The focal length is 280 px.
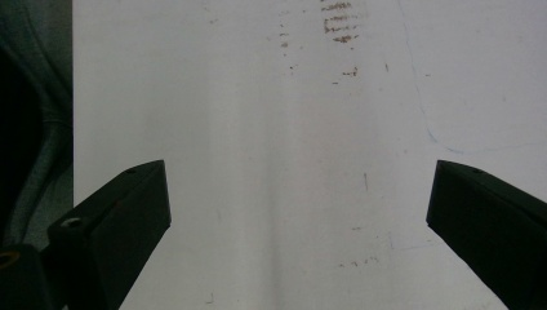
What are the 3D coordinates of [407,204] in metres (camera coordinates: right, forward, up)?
(0.113, 0.234, -0.041)

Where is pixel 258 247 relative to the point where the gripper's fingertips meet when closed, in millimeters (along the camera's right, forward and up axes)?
(-20, 108, -64)

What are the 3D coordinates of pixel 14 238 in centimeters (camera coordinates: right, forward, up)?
(-25.4, 27.5, -8.2)

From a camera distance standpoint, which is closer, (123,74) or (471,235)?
(471,235)

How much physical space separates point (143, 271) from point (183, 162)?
0.088 m

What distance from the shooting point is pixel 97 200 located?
71 millimetres

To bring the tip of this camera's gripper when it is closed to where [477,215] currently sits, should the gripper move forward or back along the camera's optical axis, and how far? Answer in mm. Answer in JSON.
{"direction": "back", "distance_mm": 35}

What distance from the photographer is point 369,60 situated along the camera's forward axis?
253 millimetres

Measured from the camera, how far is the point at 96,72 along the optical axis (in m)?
0.234

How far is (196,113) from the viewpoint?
0.769 ft

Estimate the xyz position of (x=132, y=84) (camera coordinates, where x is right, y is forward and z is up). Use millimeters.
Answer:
(-118, 235, 60)

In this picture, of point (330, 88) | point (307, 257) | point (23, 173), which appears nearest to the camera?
point (307, 257)

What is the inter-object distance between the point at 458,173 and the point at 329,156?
0.500 feet

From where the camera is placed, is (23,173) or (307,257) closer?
(307,257)

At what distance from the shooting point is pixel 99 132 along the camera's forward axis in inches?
8.92

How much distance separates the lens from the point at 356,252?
0.737 feet

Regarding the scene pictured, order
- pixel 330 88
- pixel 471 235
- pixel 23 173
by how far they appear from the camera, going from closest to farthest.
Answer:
pixel 471 235 < pixel 330 88 < pixel 23 173

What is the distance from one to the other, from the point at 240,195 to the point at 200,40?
0.458 feet

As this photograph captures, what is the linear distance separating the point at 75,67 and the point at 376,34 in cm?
26.5

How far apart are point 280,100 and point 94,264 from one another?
0.654ft

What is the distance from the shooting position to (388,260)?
0.226m

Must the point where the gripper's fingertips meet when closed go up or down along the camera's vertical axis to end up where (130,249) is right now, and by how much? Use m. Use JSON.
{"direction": "down", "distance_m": 0.017}

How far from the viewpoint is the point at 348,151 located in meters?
0.238

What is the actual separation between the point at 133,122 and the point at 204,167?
0.070 m

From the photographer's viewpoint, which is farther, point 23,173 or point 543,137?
point 23,173

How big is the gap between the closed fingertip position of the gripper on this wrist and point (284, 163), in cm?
12.0

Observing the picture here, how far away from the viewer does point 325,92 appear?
0.803 feet
